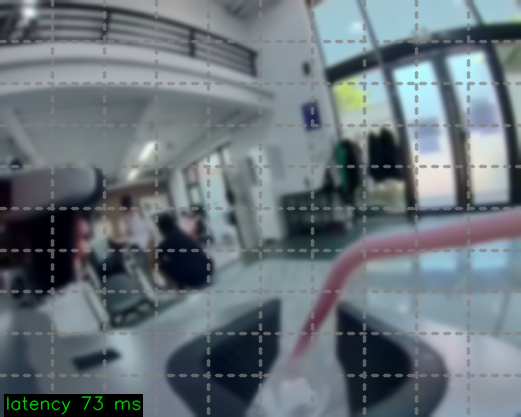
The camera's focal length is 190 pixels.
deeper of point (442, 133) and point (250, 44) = point (250, 44)
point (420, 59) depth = 160 cm
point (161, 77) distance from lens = 205 cm
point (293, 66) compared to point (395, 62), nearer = point (395, 62)
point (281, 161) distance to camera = 336 cm
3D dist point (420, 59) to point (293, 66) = 200 cm
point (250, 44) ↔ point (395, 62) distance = 279 cm
